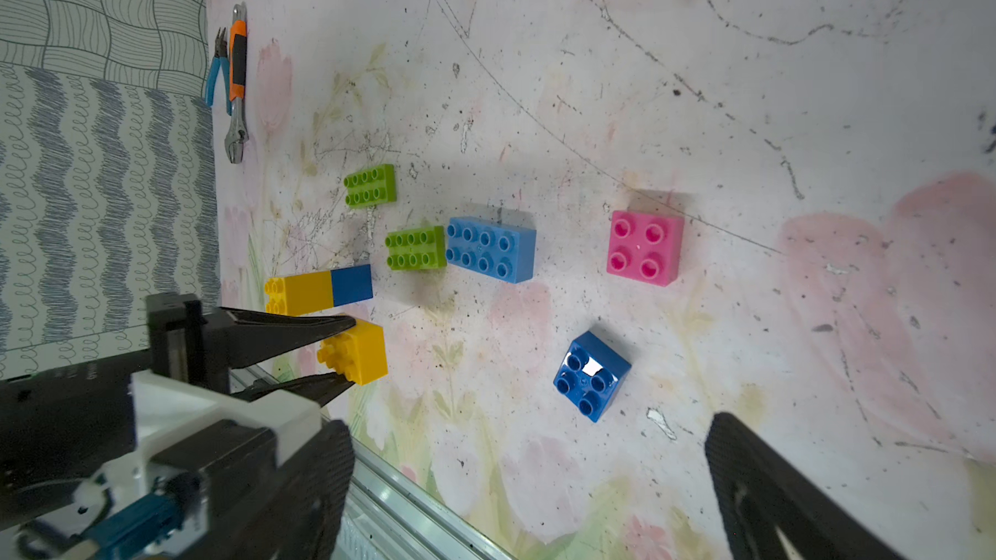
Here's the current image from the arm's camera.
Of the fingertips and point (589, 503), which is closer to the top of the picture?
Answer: the fingertips
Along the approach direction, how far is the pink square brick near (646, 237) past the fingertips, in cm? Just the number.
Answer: 9.8
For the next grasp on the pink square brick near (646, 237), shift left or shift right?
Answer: right
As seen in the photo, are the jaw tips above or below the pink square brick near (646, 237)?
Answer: below
